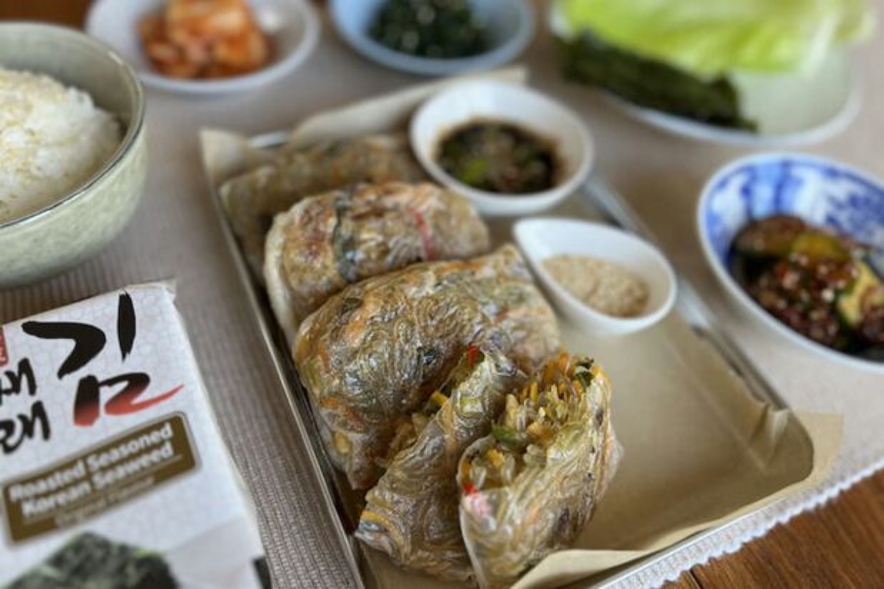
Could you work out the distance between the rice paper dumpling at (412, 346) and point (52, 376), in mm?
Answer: 122 mm
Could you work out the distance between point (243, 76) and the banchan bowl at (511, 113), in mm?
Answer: 129 mm
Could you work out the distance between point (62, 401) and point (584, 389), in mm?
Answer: 170 mm
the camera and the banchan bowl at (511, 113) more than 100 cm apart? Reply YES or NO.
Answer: NO
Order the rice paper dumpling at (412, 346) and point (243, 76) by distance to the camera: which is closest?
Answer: the rice paper dumpling at (412, 346)
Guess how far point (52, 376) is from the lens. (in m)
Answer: 0.392 m
